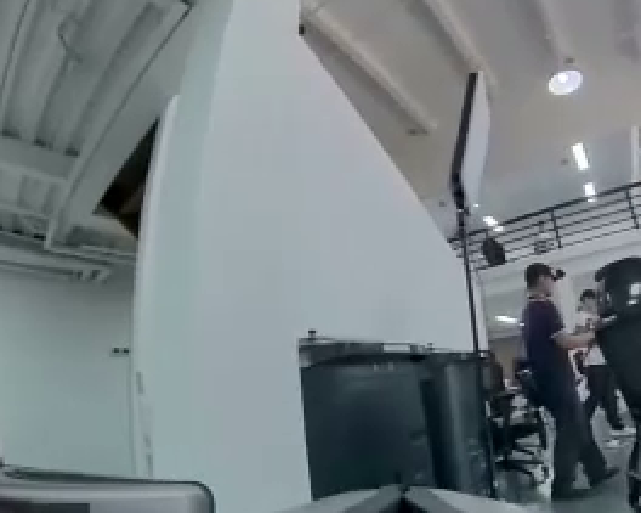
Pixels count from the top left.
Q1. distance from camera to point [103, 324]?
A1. 3731mm

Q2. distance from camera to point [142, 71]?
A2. 1715mm

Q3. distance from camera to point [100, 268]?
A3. 3632mm

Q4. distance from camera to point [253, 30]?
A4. 998mm

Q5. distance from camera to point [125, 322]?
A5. 3899mm

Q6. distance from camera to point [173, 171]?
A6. 870mm

